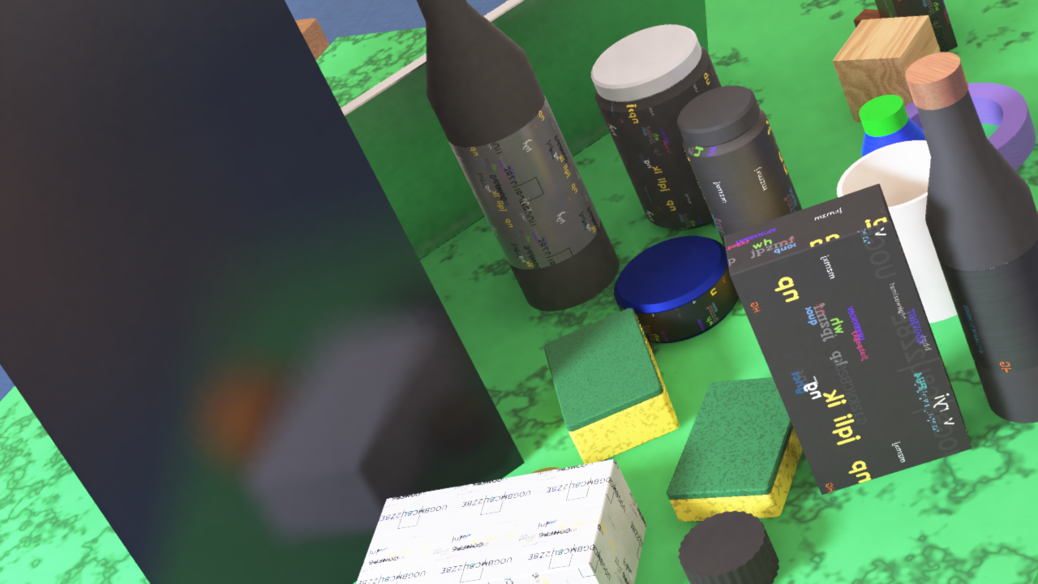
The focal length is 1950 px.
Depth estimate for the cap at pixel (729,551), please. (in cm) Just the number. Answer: 112.0
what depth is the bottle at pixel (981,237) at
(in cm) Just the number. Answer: 107.3
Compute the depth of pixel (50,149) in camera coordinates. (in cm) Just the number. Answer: 108.9
